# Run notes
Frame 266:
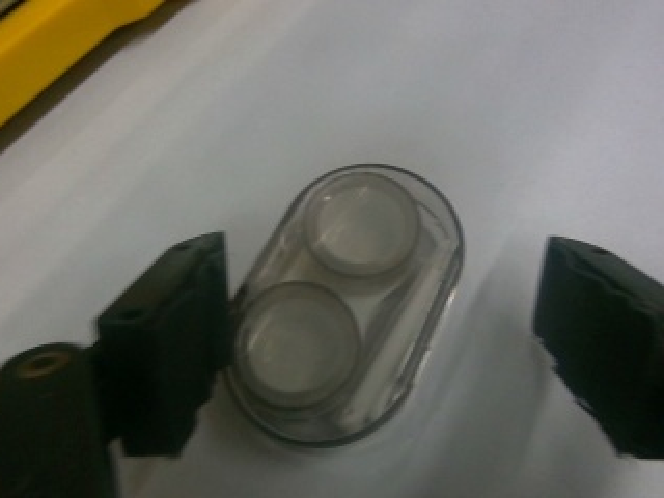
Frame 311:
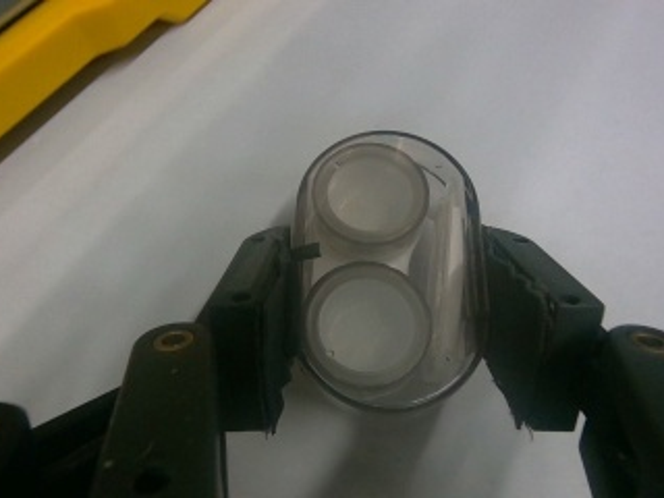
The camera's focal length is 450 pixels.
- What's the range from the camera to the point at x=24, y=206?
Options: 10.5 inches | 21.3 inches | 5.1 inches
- 5.1 inches
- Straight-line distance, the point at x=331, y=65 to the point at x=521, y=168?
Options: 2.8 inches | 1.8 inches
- 2.8 inches
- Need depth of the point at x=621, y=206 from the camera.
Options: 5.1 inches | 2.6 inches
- 5.1 inches
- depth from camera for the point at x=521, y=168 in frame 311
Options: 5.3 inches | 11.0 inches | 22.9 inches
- 5.3 inches
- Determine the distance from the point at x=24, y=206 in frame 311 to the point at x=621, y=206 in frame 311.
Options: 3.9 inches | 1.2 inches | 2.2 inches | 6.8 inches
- 6.8 inches
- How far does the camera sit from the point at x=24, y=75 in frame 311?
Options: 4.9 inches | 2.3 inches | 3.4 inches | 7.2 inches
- 4.9 inches
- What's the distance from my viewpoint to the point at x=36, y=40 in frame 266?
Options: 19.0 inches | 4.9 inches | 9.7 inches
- 4.9 inches
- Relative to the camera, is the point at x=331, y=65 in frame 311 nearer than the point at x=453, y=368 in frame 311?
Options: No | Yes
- No
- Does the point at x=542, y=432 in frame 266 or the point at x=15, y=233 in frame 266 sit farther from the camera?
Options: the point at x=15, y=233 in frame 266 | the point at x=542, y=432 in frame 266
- the point at x=15, y=233 in frame 266
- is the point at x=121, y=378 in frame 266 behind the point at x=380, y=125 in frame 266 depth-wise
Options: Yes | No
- No
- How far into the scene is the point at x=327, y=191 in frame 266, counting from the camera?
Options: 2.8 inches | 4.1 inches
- 4.1 inches
